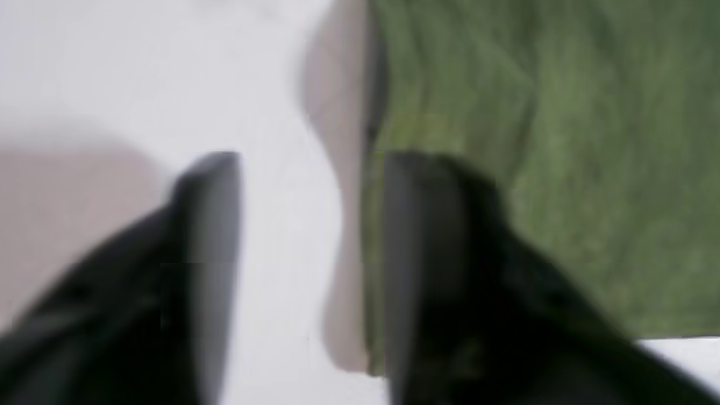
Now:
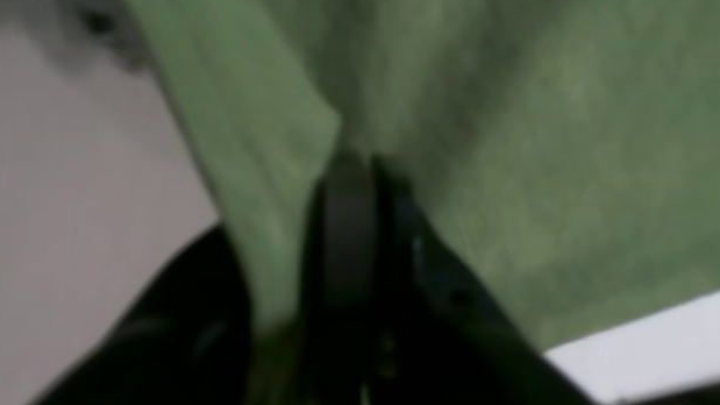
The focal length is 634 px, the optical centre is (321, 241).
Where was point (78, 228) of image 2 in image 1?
[332, 298]
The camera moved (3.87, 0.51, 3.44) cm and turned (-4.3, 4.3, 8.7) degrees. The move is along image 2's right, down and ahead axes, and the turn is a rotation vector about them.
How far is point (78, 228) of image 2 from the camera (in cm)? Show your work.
In image 1: (332, 298)
Lens distortion: small
Corrected for the turn = (332, 298) rotated by (4.3, -4.3, -8.7) degrees = (289, 252)
Parallax in x = 289 - 78 = 211 px
Pixels from centre = 289 - 321 = -32 px
Depth = (focal length · move right - pixels from centre · move ahead) / parallax = (634 · 3.87 - (-32) · 3.44) / 211 = (2453.58 - (-110.08)) / 211 = 2563.66 / 211 = 12.2 cm
